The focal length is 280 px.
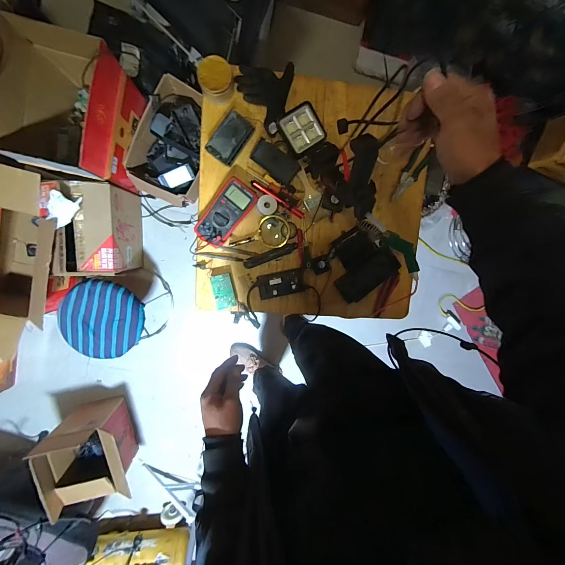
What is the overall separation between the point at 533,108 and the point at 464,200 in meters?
1.412

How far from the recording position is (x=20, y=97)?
910 mm

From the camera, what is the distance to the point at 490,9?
996 millimetres

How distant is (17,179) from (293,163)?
1114mm

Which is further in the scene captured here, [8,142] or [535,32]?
[535,32]

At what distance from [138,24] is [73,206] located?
860mm

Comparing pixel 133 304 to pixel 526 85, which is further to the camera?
pixel 526 85

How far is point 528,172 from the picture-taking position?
4.160 feet

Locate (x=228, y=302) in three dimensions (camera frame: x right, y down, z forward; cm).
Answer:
(-15.3, 5.8, 79.6)

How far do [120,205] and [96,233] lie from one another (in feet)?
0.460

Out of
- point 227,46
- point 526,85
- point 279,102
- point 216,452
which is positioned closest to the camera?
point 216,452

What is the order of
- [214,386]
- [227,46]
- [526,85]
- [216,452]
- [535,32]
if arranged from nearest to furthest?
1. [216,452]
2. [214,386]
3. [227,46]
4. [535,32]
5. [526,85]

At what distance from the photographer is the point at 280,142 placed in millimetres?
776

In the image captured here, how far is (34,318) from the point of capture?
3.225ft

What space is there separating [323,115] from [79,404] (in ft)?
5.202

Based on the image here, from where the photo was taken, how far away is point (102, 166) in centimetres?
96.1

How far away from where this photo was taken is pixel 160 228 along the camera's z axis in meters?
1.281

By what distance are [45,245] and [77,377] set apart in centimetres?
74.1

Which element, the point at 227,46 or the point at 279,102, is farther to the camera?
the point at 227,46

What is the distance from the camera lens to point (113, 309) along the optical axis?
1014mm

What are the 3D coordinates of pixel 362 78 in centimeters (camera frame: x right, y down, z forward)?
(37.1, -94.9, 131.4)

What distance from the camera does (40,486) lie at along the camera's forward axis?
1.005m

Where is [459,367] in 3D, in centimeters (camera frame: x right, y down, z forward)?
(86.6, 42.0, 137.8)
